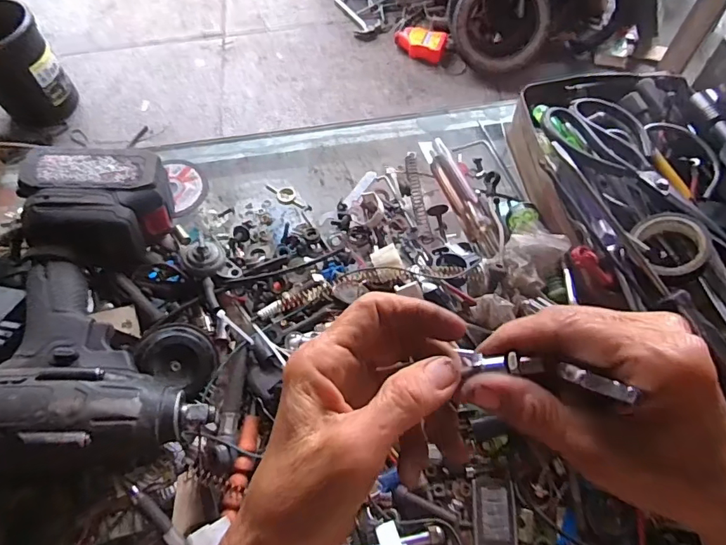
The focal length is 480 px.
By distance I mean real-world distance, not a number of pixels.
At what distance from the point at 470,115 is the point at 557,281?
23.9cm

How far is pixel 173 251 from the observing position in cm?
46.7

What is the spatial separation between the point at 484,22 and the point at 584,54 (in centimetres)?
49.7

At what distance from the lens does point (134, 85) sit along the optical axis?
6.353 ft

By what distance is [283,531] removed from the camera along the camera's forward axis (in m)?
0.194

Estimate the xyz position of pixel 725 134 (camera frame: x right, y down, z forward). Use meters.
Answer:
(0.329, -0.125, 0.432)

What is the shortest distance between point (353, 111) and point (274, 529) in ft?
6.087

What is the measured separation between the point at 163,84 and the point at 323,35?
0.712m

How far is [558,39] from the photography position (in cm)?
211.5

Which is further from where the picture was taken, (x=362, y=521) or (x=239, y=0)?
(x=239, y=0)

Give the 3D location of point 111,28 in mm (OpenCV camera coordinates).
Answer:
(-1124, -1089, 2162)

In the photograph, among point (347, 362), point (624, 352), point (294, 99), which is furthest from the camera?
point (294, 99)

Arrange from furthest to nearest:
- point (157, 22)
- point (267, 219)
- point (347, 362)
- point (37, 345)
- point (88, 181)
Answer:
point (157, 22), point (267, 219), point (88, 181), point (37, 345), point (347, 362)

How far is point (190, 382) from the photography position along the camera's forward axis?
39.5 centimetres

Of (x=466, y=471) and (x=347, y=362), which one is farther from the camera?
(x=466, y=471)

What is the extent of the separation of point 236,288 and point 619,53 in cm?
228.9

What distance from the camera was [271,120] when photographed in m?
1.864

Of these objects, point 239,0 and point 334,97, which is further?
point 239,0

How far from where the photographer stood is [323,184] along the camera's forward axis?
0.509m

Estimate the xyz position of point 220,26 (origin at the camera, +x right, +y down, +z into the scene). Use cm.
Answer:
(-64.7, -112.2, 219.8)

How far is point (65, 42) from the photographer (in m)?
2.056

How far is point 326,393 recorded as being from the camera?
0.213 m

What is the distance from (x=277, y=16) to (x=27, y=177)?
83.51 inches
